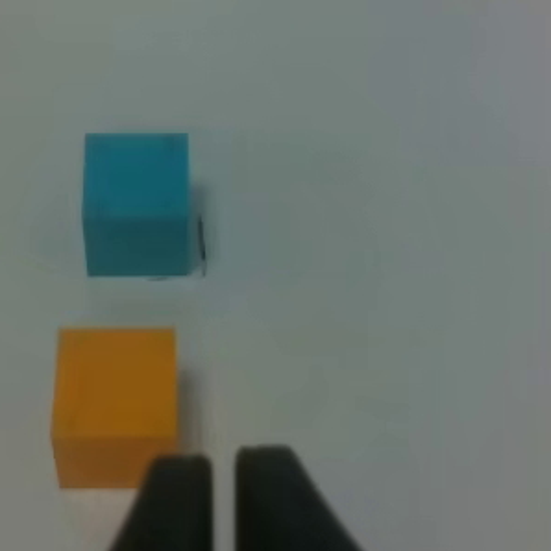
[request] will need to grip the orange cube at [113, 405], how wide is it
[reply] 41 millimeters.
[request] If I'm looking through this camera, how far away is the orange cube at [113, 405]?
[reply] 365 millimeters.
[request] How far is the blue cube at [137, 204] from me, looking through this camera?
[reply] 416 millimeters.
